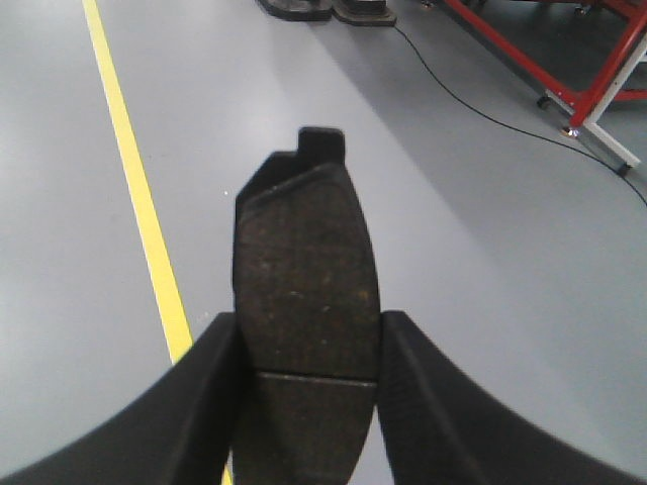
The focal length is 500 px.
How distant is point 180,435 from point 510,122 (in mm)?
2493

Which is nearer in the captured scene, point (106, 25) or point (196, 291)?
point (196, 291)

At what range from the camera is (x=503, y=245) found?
1711mm

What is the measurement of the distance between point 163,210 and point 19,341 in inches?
20.59

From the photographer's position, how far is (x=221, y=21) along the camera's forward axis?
2.482 m

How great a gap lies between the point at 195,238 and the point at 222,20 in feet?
4.881

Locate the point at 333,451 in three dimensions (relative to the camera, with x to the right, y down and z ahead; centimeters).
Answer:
(0.5, 5.5, 12.1)

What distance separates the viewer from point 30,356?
111.0 cm

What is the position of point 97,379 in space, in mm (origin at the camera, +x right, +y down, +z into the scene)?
(-465, 346, 1100)

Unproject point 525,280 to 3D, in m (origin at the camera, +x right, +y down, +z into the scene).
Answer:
(0.688, 0.189, 1.606)

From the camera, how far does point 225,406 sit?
0.349 ft

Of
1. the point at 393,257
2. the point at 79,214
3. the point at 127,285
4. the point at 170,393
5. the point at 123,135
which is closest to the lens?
the point at 170,393

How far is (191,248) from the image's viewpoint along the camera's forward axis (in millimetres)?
1418

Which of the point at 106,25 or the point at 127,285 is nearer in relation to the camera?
the point at 127,285

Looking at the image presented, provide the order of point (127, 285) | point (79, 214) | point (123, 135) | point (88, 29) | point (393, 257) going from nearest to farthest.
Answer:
point (127, 285) < point (79, 214) < point (393, 257) < point (123, 135) < point (88, 29)

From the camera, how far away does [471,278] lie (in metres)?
1.567

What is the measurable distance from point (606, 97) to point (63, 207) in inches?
86.80

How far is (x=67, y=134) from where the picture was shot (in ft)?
5.427

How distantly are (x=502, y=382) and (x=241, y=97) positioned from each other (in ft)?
4.635

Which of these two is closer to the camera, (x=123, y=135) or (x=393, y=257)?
(x=393, y=257)

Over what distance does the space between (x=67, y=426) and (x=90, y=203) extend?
660mm

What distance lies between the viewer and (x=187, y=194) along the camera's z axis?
1569 mm

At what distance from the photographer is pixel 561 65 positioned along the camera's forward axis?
289.5 centimetres
